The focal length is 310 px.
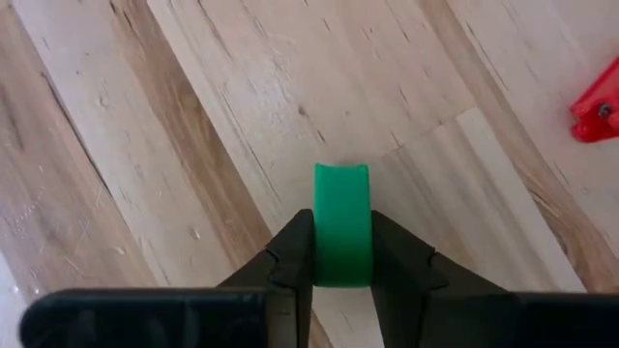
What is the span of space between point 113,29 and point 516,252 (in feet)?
0.550

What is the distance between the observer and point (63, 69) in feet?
0.372

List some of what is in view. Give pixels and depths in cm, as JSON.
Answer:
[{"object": "green stapler remover", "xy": [343, 221], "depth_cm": 9.2}]

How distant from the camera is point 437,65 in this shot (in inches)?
4.50

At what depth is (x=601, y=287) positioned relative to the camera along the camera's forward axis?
0.362ft

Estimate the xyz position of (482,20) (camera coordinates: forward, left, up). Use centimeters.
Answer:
(11.5, -6.4, 5.8)

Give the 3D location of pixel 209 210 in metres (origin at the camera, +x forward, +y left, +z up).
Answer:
(0.111, 0.036, -0.012)

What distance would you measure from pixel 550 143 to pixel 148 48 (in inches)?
5.96

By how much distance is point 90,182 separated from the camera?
111mm

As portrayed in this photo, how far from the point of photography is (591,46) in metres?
0.115

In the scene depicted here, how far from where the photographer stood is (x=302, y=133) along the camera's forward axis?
0.369 feet

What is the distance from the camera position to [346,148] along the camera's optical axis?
0.112 meters

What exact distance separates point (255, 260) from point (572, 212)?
114 millimetres

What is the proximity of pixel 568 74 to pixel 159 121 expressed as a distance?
151 mm

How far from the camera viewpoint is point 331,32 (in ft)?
0.376
